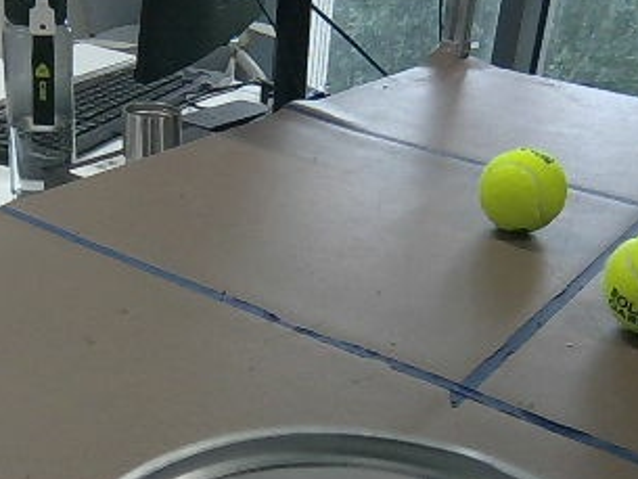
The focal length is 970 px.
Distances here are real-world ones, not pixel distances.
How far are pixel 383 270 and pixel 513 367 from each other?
0.475 ft

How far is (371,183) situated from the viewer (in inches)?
34.64

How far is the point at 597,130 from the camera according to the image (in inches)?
43.28

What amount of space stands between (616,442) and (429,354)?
12.2 cm

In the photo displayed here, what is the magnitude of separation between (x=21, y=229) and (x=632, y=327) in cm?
43.2

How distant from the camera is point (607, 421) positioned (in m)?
0.543

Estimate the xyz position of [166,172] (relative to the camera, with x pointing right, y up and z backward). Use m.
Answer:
(-0.134, 0.058, -0.856)

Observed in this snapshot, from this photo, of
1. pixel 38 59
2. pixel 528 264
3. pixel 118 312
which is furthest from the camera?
pixel 38 59

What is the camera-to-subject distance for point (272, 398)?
533 mm

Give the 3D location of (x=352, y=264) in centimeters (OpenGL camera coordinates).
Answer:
(2.4, -1.9, -71.2)

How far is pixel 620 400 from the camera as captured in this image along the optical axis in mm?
566

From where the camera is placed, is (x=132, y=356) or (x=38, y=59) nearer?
(x=132, y=356)

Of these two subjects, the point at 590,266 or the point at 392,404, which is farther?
the point at 590,266

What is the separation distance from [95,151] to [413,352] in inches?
26.82

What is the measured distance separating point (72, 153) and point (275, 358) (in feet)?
1.753

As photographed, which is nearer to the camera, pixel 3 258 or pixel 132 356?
pixel 132 356

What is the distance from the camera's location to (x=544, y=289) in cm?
70.0

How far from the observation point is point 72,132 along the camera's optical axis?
1.015 m

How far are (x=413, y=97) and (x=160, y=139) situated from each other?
343 mm

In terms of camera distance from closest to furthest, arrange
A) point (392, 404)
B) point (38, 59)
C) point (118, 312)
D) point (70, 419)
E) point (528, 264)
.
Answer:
point (70, 419), point (392, 404), point (118, 312), point (528, 264), point (38, 59)

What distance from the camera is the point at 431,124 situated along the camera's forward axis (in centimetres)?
107.0

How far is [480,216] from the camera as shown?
2.709 feet

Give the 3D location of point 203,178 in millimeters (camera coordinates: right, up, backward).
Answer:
(-100, 52, -848)
